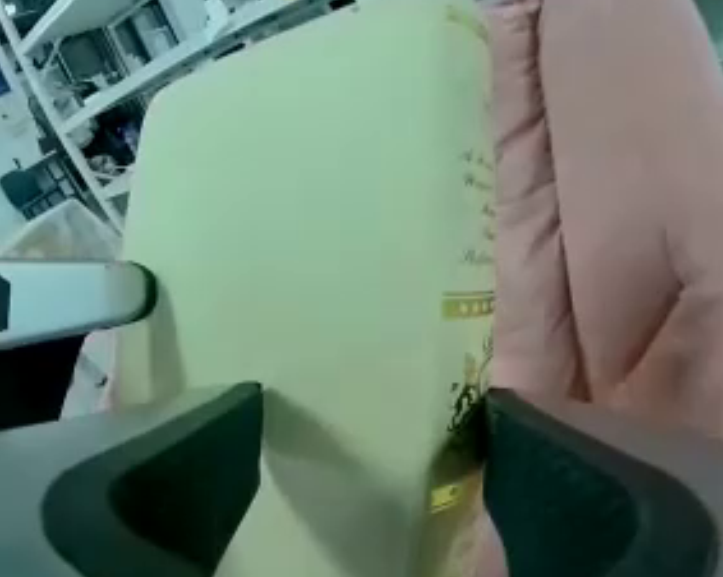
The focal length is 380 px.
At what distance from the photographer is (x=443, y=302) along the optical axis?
8.3 centimetres

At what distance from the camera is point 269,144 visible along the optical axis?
100mm

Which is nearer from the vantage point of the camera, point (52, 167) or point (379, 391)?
point (379, 391)

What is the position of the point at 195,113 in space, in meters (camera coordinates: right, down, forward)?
(-0.055, -0.055, 0.111)

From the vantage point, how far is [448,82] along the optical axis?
80 millimetres

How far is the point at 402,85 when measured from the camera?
83 millimetres

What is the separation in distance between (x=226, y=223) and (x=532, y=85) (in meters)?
0.334

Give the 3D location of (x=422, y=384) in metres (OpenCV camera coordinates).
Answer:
(0.013, 0.021, 0.084)

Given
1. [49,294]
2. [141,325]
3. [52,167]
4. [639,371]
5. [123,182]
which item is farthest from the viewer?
[52,167]

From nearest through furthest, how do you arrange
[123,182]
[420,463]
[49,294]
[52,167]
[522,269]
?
1. [420,463]
2. [49,294]
3. [522,269]
4. [123,182]
5. [52,167]

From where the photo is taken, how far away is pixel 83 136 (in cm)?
424.7

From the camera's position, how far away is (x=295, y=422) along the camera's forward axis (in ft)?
0.338

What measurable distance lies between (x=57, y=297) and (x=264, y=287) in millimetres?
73

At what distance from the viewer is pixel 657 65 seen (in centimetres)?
20.1

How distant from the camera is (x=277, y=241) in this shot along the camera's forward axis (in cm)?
10.1

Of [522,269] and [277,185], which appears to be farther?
[522,269]

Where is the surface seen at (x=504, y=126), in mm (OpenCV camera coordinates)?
(136, -150, 326)

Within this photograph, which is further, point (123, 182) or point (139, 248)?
point (123, 182)

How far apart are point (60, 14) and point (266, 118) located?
5.794 feet

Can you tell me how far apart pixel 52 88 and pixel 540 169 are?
5976 mm

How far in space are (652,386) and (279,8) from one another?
1192mm

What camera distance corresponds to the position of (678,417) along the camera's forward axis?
203 millimetres
